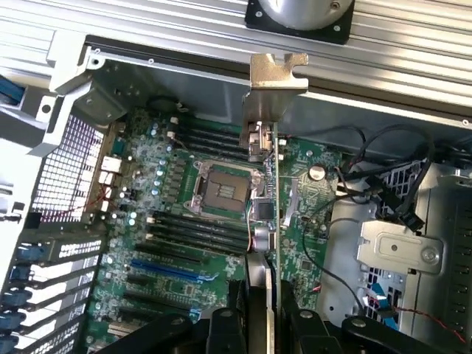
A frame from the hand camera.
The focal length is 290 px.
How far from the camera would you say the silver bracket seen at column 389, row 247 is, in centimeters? It's 29.5 cm away.
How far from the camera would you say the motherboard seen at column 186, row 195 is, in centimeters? It's 39.1 cm away.
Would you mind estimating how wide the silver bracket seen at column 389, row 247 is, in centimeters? 4.7 cm, roughly.
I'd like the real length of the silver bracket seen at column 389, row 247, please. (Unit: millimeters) Maybe 82 mm.
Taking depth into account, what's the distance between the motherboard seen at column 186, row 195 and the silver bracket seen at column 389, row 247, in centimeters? Roughly 24.8 cm in a straight line.
